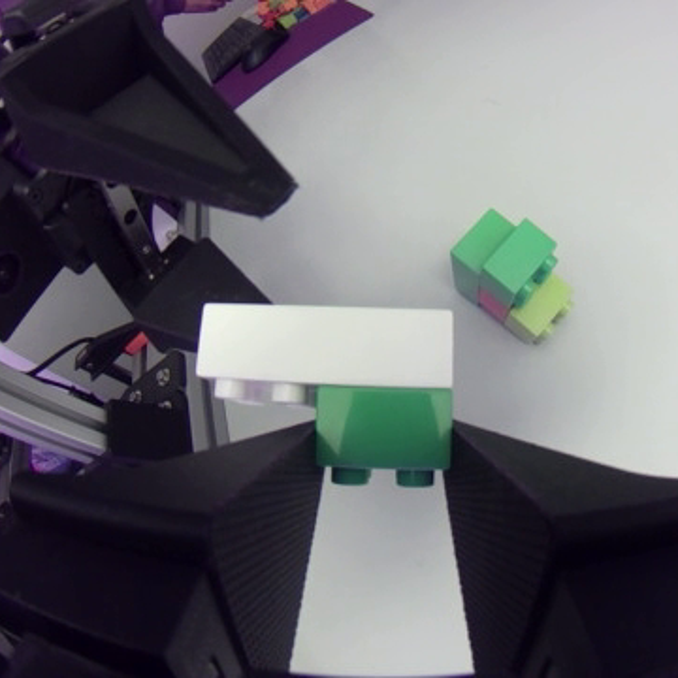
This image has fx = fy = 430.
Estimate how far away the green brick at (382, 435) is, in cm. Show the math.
True span ≈ 1.9 cm
Opposite edges: (382, 467), (383, 388)
Span in pixels = √((383 − 382)² + (467 − 388)²) = 79 px
Distance from the camera = focal length × true span ÷ span in pixels = 430 × 1.9 ÷ 79 = 10.3 cm
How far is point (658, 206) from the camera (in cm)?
22.7
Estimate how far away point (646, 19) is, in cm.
30.8
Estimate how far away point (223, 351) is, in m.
0.105
